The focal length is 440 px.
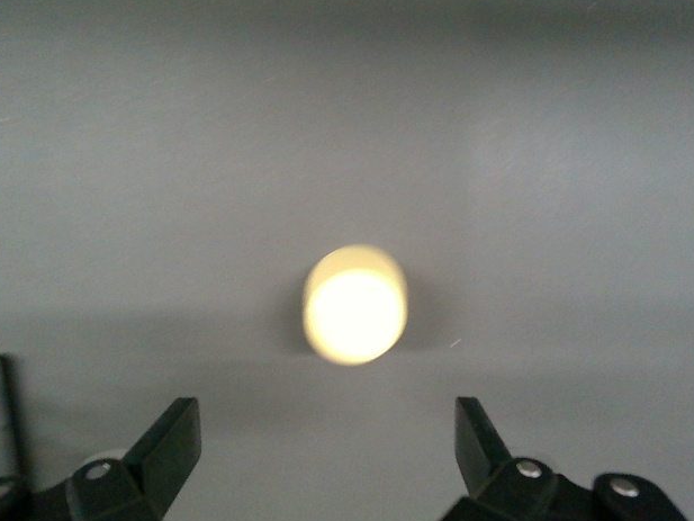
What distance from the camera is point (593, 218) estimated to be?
342mm

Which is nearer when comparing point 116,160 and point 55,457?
point 116,160

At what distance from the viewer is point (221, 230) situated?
339 mm

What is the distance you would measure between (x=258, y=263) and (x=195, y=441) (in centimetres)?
20.4

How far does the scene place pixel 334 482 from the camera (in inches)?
14.20

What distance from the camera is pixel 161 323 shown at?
34.6 cm

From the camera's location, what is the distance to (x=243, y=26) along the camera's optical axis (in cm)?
32.5

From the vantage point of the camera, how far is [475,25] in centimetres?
32.7

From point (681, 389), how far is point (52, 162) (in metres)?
0.537

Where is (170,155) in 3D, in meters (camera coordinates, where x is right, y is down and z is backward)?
(-0.136, -0.080, -0.333)

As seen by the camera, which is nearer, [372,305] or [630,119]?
[372,305]

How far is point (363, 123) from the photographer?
0.333 meters

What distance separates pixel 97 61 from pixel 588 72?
0.375 metres

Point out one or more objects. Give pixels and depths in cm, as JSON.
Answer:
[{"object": "yellow cup", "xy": [354, 304], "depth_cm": 26.1}]

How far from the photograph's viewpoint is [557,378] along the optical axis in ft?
1.165

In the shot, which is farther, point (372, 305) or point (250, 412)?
point (250, 412)

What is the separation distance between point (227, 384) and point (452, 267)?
204 mm

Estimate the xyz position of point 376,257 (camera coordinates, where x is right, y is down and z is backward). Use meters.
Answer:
(0.022, -0.003, -0.327)
